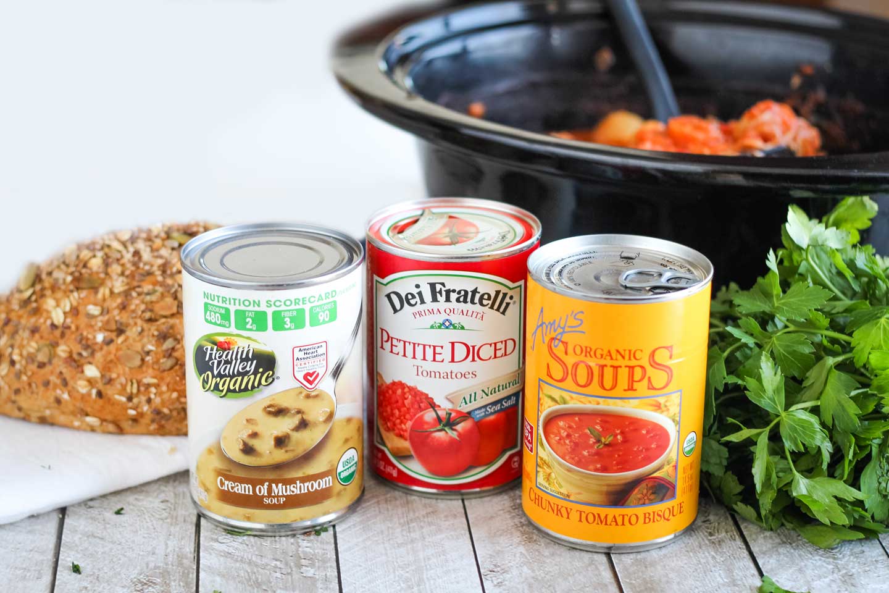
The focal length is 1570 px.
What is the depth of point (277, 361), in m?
0.632
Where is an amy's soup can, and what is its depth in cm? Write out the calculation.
Pixel: (615, 390)
Opposite edges: (607, 550), (623, 235)
Apparent size = sqrt((623 - 607)^2 + (550 - 235)^2) = 315 px
Actual size ≈ 12.7 cm
Depth = focal length * actual size / apparent size = 1570 * 12.7 / 315 = 63.3 cm
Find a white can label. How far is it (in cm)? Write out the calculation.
Pixel: (275, 398)
Opposite edges: (273, 523), (275, 291)
Apparent size = sqrt((275 - 273)^2 + (523 - 291)^2) = 232 px
Actual size ≈ 9.5 cm
Depth = focal length * actual size / apparent size = 1570 * 9.5 / 232 = 64.3 cm
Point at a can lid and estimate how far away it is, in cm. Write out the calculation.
Pixel: (620, 269)
Opposite edges: (528, 265), (711, 272)
Apparent size = sqrt((711 - 528)^2 + (272 - 265)^2) = 183 px
Actual size ≈ 7.5 cm
Depth = focal length * actual size / apparent size = 1570 * 7.5 / 183 = 64.3 cm
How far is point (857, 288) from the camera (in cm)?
66.8
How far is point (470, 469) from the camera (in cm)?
68.5
